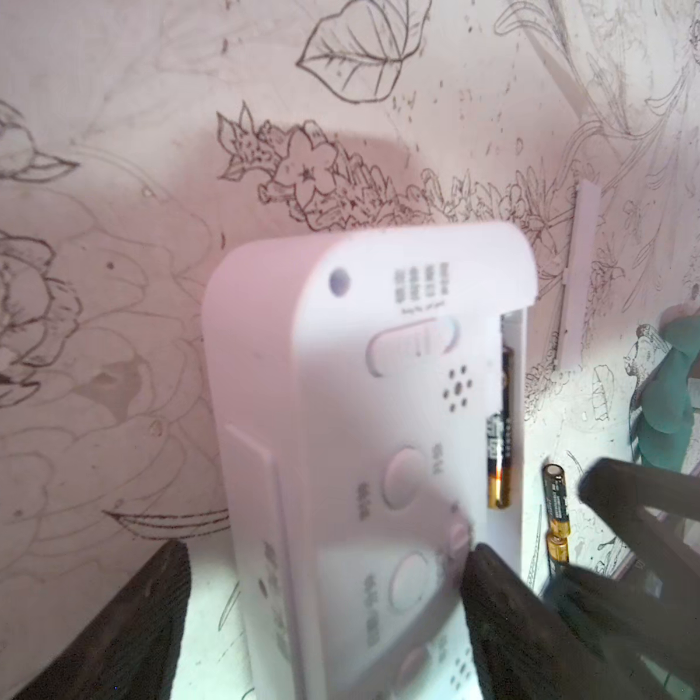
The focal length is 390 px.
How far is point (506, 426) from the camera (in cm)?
10.7
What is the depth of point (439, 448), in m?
0.084
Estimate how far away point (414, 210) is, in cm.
13.8
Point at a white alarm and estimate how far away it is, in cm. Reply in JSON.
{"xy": [360, 331], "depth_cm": 6.7}
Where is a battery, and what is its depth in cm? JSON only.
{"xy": [554, 472], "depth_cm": 21.8}
